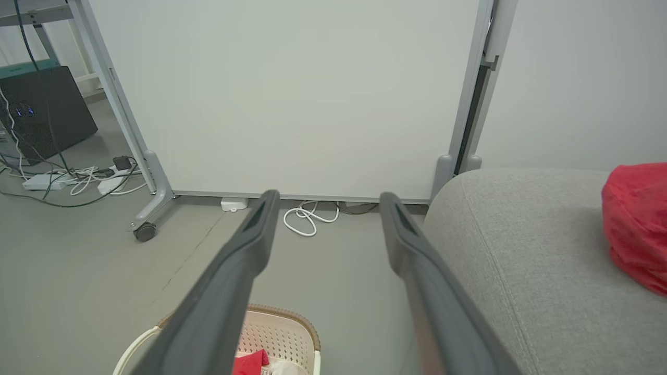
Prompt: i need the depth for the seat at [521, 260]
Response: 273 millimetres.

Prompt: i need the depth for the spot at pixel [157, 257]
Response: 754 millimetres.

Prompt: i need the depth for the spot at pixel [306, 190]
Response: 850 millimetres.

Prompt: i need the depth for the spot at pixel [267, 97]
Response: 692 millimetres.

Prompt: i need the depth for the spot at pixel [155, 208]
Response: 850 millimetres.

